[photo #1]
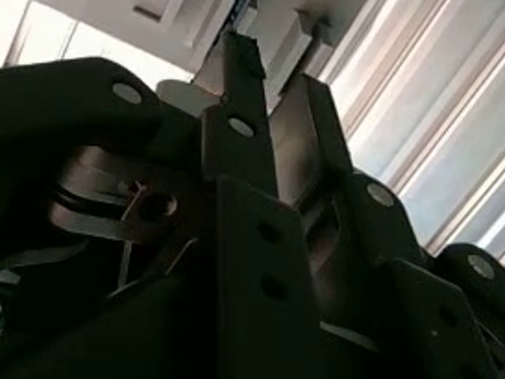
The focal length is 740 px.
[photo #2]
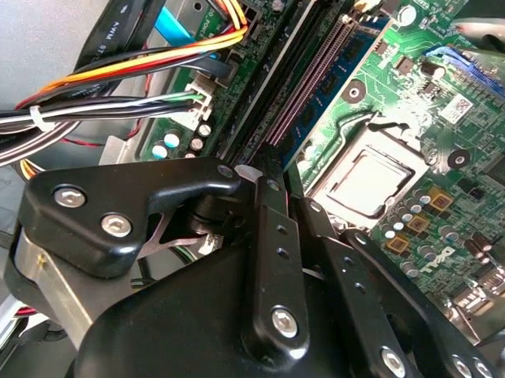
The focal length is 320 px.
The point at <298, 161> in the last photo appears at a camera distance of 7.0 in.
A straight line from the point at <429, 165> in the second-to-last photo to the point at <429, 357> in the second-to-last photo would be 11.6 in long.
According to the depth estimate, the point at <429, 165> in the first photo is 14.8 in from the camera.
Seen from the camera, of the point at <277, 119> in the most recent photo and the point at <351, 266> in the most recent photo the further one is the point at <277, 119> in the most recent photo.
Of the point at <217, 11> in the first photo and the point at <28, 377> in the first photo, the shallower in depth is the point at <28, 377> in the first photo.
